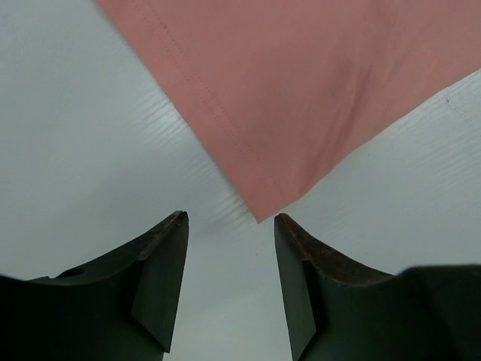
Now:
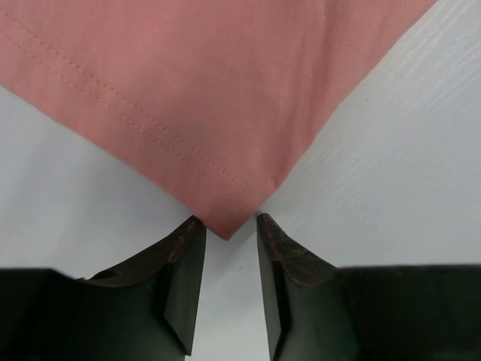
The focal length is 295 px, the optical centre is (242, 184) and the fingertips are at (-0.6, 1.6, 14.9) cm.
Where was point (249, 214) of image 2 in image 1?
[277, 210]
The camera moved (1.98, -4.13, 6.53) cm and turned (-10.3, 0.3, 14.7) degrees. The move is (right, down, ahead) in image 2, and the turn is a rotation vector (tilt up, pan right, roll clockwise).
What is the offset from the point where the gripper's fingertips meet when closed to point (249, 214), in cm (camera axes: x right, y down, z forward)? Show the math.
Same point in image 1: (277, 210)
Lens distortion: small
Corrected for the turn = (277, 210) rotated by (10.3, -0.3, -14.7) degrees = (274, 148)
Parallax in y = 148 - 214 = -66 px
Pixels from centre = 148 - 184 = -36 px
Depth = (focal length * move down - pixels from centre * move ahead) / parallax = (295 * (-4.13) - (-36) * 6.53) / (-66) = (-1218.35 - (-235.08)) / (-66) = -983.27 / (-66) = 14.9 cm
Right of the camera = (x - centre x) * depth / focal length = (249 - 242) * 14.9 / 295 = 0.4 cm
Down from the camera = (y - centre y) * depth / focal length = (214 - 184) * 14.9 / 295 = 1.5 cm
Offset = (right, down, depth) - fingertips = (0.4, 1.5, 14.9) - (-0.6, 1.6, 14.9) = (1.0, -0.1, 0.0) cm
Between the fingers? yes
